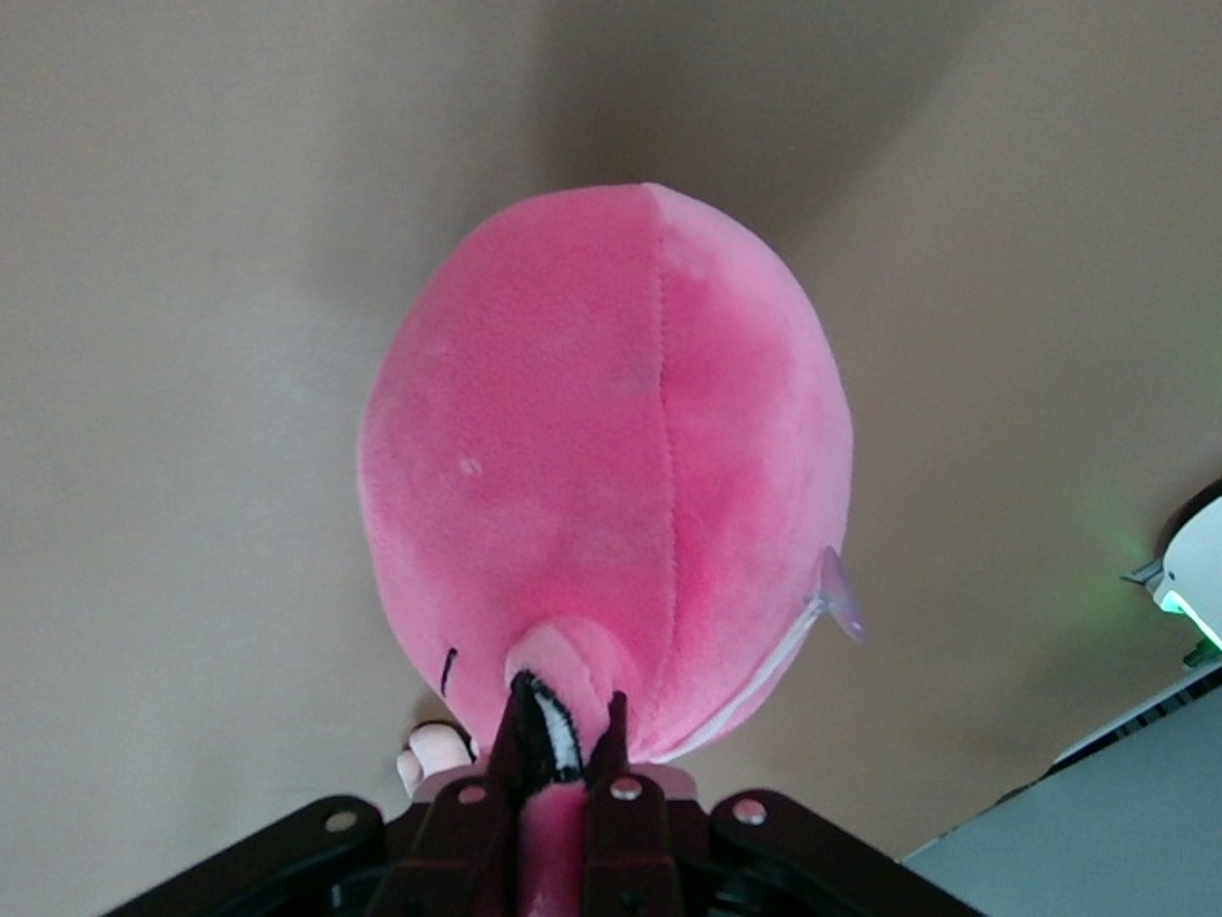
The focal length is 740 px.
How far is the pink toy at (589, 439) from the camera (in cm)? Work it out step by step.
Physical size ≈ 13.0 cm
Endpoints: (487, 223), (726, 731)
Size in the image = √((726 - 487)² + (731 - 223)²) = 561 px
Distance from the camera = focal length · physical size / size in the image = 740 · 13.0 / 561 = 17.1 cm
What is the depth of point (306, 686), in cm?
59.7
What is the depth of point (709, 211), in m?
0.187
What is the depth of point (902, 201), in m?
0.360
